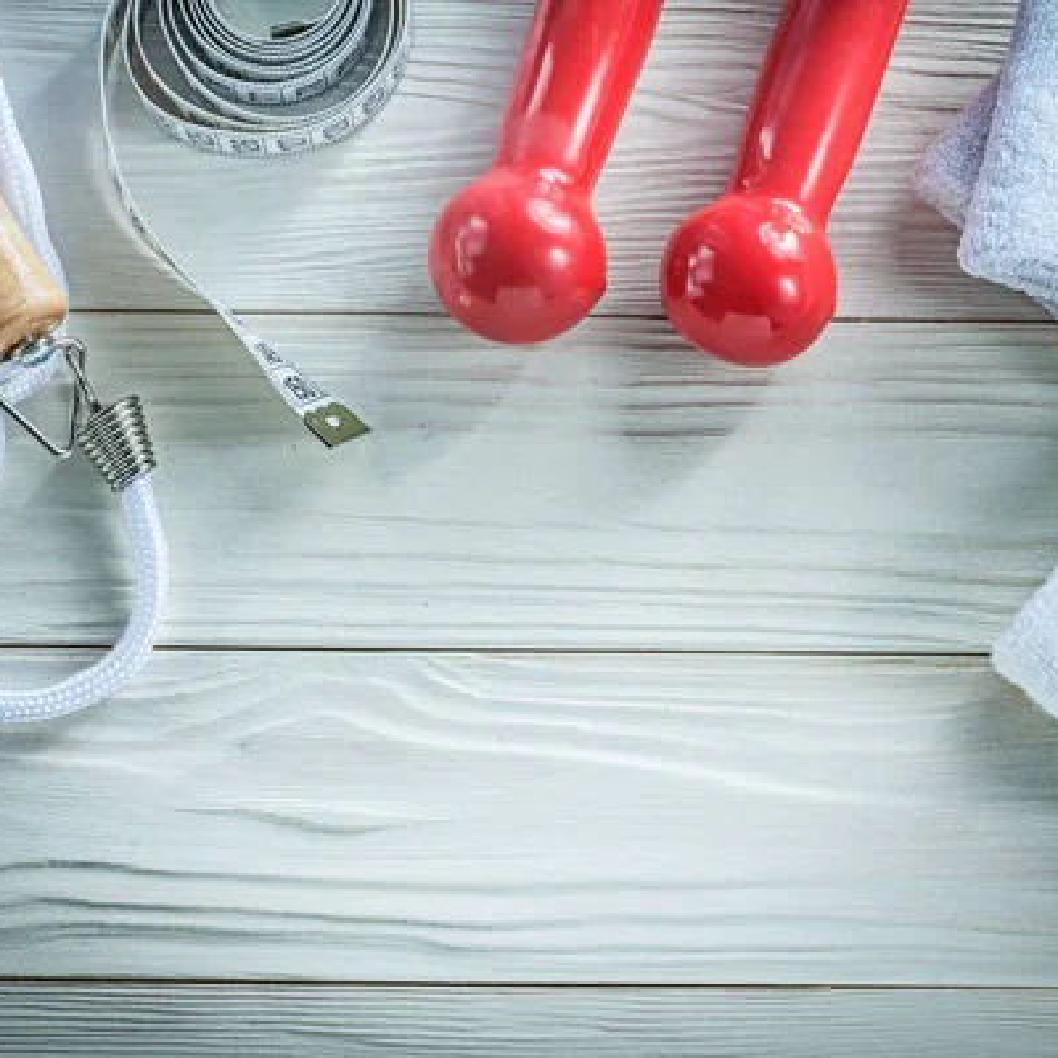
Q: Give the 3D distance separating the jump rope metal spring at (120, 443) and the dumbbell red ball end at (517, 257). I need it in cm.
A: roughly 14.6cm
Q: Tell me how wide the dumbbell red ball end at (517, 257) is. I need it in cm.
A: Just about 5.6cm.
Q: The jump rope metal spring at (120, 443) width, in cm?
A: Roughly 2.3cm.
